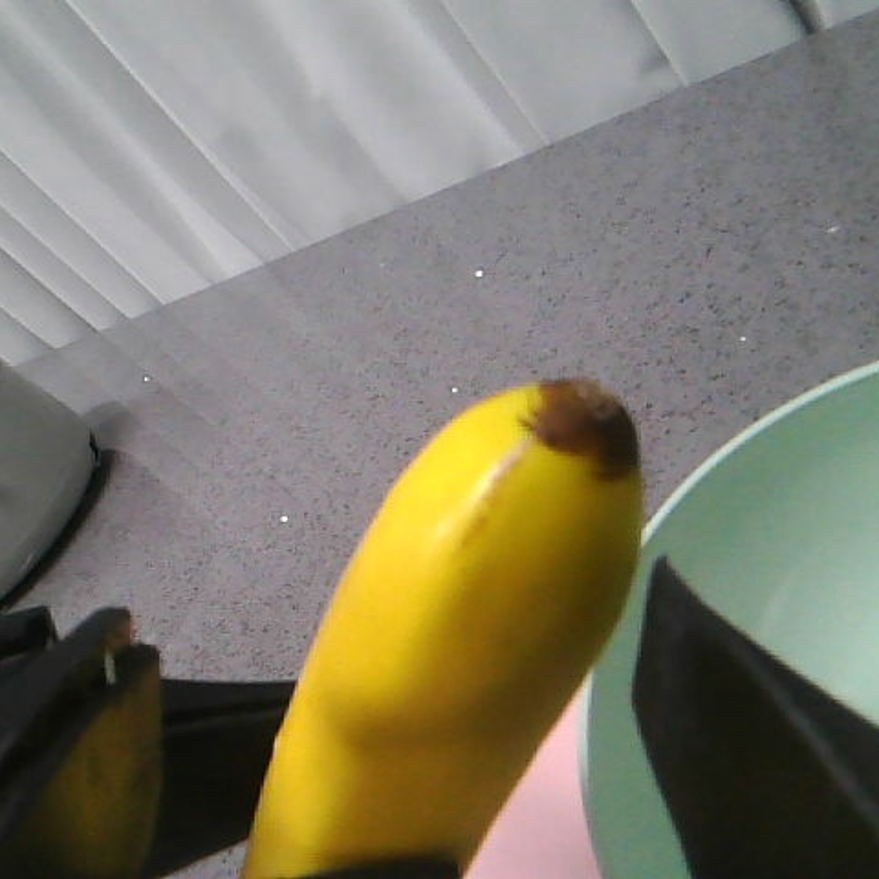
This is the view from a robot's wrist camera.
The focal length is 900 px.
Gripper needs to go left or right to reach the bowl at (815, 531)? right
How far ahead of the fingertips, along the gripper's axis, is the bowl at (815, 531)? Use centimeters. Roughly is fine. 16 cm
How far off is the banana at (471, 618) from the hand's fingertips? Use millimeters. 16 mm
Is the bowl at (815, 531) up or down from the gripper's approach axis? down
